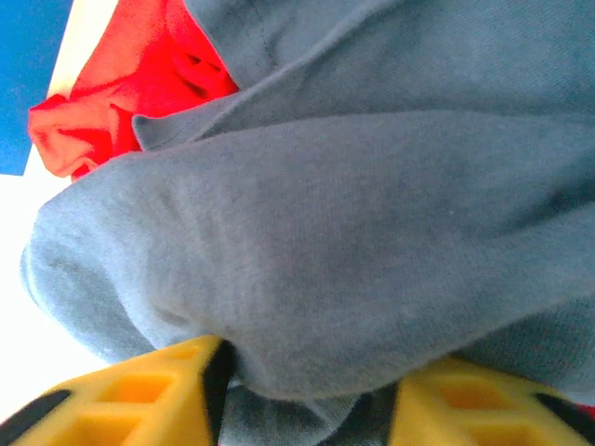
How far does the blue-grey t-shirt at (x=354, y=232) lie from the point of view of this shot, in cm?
7.5 cm

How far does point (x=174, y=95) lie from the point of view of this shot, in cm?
17.8 cm

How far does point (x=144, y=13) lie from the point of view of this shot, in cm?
19.5 cm

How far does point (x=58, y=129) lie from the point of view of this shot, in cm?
22.2 cm

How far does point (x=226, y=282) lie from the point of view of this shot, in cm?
8.3 cm

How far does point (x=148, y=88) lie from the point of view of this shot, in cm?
18.3 cm

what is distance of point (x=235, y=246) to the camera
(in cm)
8.4 cm

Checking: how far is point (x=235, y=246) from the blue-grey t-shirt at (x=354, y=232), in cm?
2.8 cm

